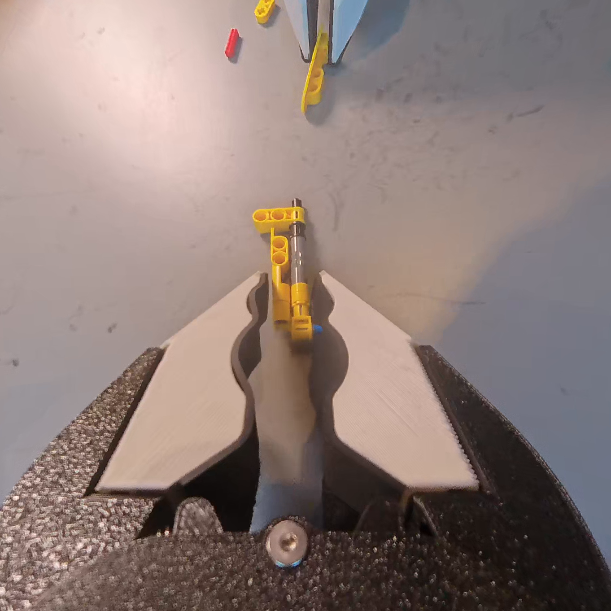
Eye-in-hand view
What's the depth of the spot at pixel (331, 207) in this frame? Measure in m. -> I'd say 0.171 m.
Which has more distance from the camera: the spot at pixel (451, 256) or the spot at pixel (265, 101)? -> The spot at pixel (265, 101) is farther.
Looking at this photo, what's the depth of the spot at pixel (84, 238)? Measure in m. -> 0.183 m from the camera.
